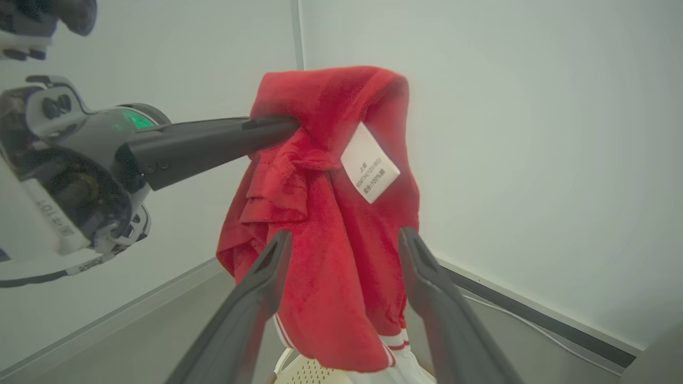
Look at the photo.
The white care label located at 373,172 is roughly 2.9cm across.
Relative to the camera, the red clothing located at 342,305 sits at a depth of 12.2cm.
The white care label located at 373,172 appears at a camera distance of 12.4cm.
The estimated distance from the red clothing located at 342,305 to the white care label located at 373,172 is 6.4cm.
